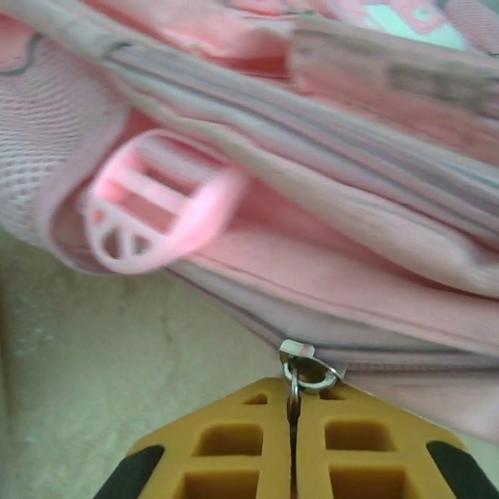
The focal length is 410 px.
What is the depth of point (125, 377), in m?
0.189
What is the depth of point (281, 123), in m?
0.087
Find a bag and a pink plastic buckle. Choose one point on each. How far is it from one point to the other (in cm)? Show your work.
Bag: pixel (399, 205), depth ≈ 7.8 cm
Pink plastic buckle: pixel (165, 194), depth ≈ 9.2 cm
Offset across the image ≈ 4.9 cm
Depth offset = 9.2 − 7.8 = 1.4 cm
Total distance = √(offset across the image² + depth offset²) = √(4.9² + 1.4²) = 5.1 cm
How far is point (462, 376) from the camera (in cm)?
7.5
